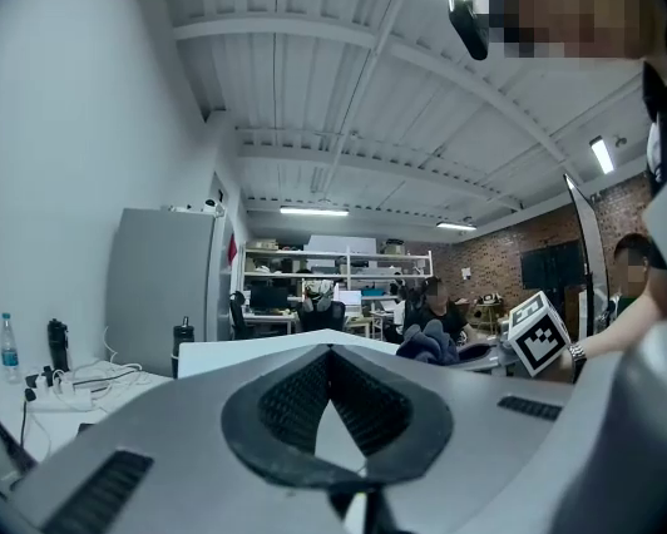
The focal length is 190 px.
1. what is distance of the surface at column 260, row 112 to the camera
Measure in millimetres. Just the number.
1513
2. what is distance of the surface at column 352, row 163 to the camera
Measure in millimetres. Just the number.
2232
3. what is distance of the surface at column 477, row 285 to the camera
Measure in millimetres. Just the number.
4178
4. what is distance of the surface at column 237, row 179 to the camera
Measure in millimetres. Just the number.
2040
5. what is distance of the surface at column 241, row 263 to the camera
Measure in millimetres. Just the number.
3112
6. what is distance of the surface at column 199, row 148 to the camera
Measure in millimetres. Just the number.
1300
